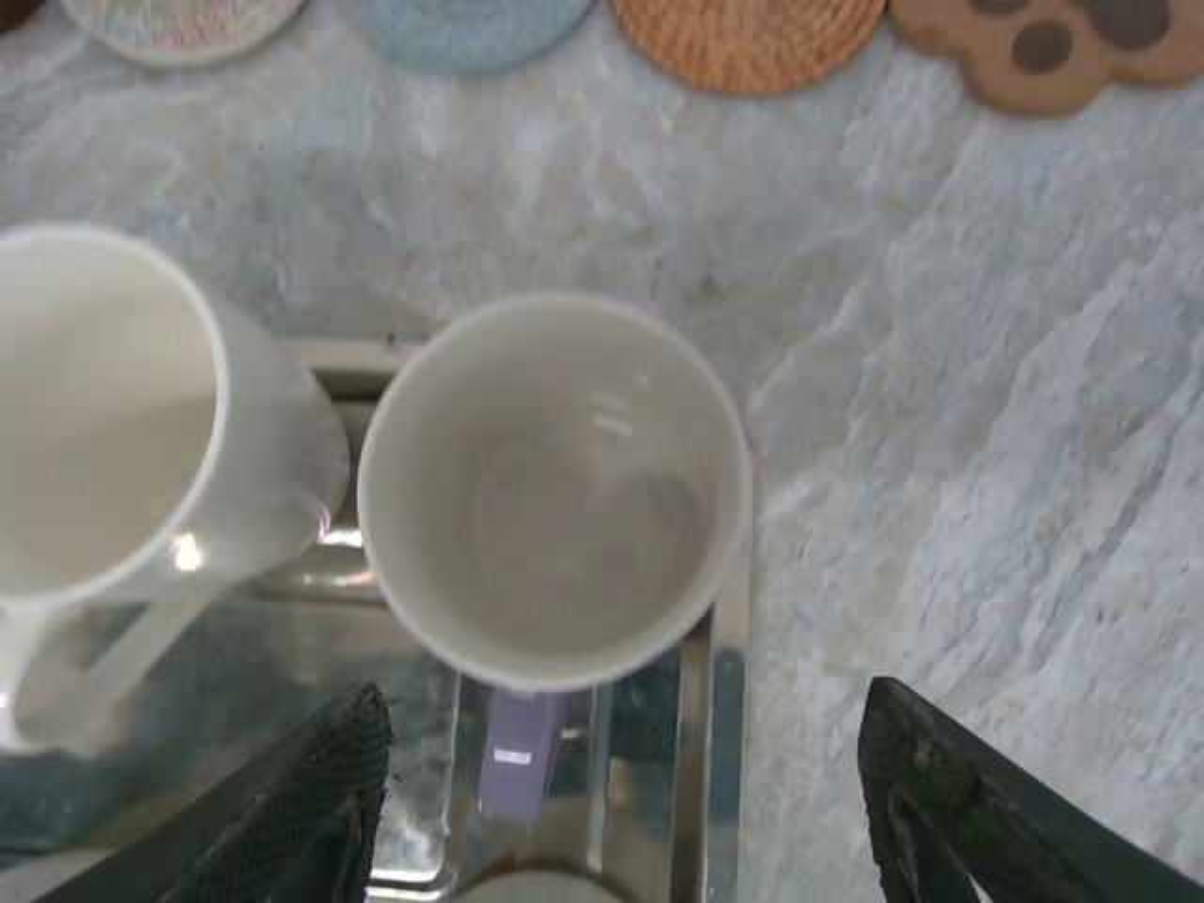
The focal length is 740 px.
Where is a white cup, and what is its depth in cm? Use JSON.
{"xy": [113, 433], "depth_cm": 21.2}
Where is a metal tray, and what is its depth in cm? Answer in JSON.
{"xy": [725, 755], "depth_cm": 22.8}
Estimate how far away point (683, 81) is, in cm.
27.3
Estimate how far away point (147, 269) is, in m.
0.164
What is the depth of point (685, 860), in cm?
22.5
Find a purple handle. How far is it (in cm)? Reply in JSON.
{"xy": [520, 755], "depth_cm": 17.1}
